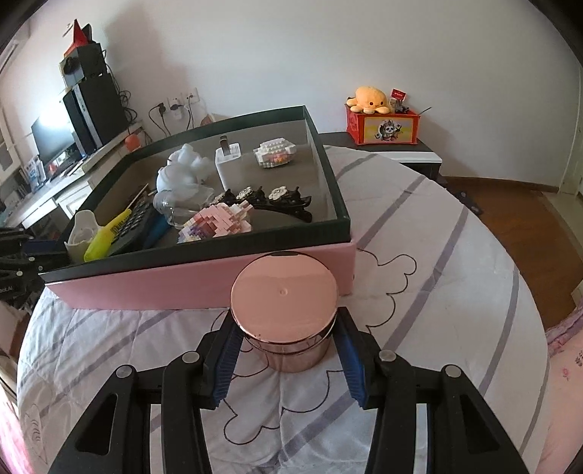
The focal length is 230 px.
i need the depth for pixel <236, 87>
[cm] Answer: 96.1 centimetres
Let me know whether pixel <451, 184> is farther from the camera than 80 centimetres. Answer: yes
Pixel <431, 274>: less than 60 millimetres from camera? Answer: no
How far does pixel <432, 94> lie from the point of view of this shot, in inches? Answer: 37.8 inches
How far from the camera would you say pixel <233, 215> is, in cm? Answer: 16.2 centimetres
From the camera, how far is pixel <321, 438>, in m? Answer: 0.081 metres
